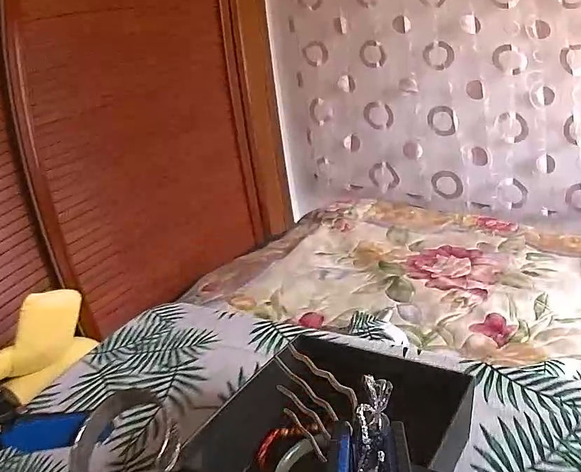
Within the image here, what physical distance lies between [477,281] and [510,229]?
37.2 cm

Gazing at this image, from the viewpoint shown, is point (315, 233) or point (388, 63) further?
point (388, 63)

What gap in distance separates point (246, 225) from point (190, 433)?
1156 millimetres

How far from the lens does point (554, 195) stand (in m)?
1.722

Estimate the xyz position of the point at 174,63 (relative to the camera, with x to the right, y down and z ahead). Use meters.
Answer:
(-0.335, -0.492, 1.117)

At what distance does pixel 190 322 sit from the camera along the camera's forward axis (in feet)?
1.523

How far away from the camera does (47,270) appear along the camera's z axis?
0.879 m

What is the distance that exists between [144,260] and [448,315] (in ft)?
2.522

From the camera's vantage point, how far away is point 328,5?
2.000 metres

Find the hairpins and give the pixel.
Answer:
[318,394]

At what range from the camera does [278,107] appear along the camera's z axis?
2382 millimetres

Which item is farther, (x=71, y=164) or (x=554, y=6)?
(x=554, y=6)

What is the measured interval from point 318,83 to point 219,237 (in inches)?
48.58

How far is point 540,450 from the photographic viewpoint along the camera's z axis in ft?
0.697

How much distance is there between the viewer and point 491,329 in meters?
0.776

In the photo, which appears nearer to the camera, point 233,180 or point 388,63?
point 233,180

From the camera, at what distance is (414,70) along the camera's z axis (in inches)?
74.74

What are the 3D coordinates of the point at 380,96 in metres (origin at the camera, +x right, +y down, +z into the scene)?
(0.415, -0.713, 2.044)
